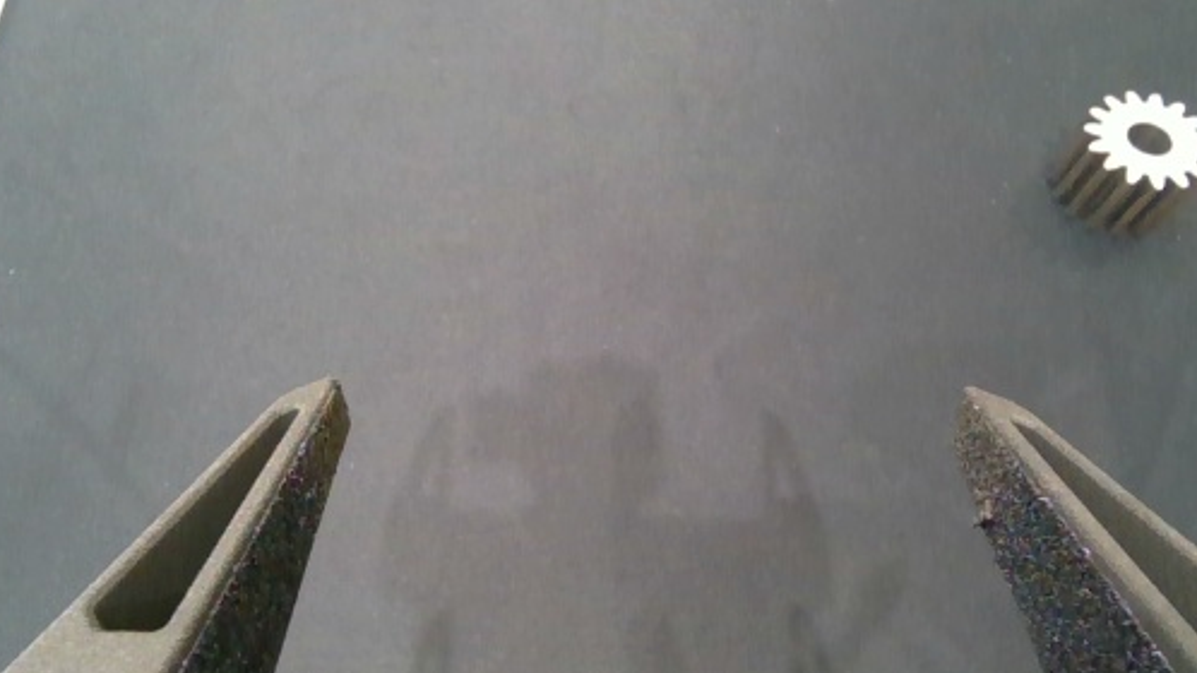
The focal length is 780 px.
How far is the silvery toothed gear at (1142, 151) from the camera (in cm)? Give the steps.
Real span ≈ 4.7 cm
Endpoints: (1094, 224), (1174, 104)
Span in the image = sqrt((1174 - 1094)^2 + (224 - 104)^2) = 144 px
Distance = focal length * real span / span in the image = 780 * 4.7 / 144 = 25.5 cm
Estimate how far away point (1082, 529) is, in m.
0.09
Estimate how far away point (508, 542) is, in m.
0.24
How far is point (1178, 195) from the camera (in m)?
0.26
